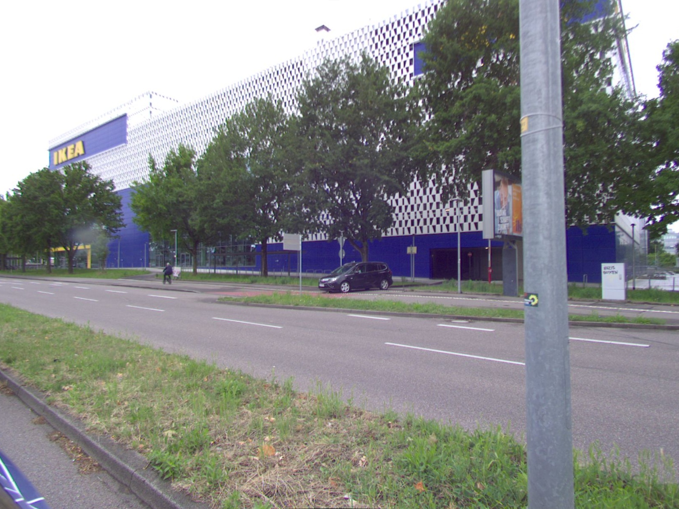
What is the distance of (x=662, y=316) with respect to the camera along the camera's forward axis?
41.9ft

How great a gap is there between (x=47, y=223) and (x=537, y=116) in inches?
2600

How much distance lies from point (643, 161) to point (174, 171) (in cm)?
3921

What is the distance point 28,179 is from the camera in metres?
59.7

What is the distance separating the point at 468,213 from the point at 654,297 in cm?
2383

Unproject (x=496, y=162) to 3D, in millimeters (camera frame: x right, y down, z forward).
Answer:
(9910, -5636, 26834)

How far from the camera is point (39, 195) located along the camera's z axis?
53.2 m

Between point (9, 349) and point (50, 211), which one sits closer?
point (9, 349)

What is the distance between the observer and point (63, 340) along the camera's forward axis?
7275 millimetres

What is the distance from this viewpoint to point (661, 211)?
21.0 metres

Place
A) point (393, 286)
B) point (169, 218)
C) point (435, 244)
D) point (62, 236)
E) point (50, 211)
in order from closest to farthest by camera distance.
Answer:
point (393, 286) < point (435, 244) < point (169, 218) < point (50, 211) < point (62, 236)

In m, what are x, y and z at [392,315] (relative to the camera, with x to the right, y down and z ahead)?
(1.67, 1.87, 13.32)

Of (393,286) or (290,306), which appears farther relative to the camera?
(393,286)

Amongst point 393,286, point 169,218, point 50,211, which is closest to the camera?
point 393,286

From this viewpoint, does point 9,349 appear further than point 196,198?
No

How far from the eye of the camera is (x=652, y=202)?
815 inches

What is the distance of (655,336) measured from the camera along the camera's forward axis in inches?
374

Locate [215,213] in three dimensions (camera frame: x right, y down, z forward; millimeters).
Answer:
(-10553, -3333, 35900)

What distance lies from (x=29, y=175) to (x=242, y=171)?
146 feet

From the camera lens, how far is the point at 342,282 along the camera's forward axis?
22855 mm

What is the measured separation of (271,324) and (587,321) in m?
8.50

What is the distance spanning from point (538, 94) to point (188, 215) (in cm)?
4442

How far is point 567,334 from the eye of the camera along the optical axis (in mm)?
9635
